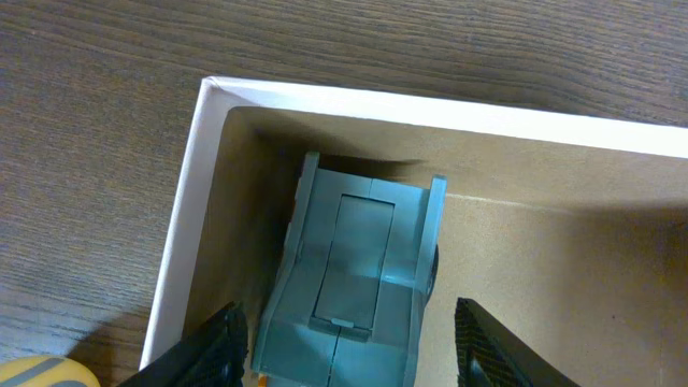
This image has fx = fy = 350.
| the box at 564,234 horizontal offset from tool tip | 108 millimetres to the right. |
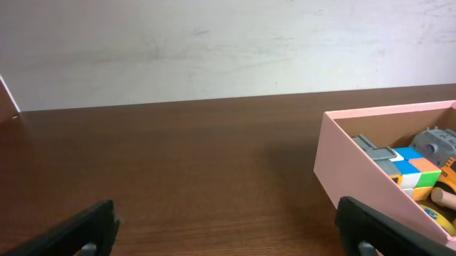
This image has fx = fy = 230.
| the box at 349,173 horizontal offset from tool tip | 137 millimetres to the right. |
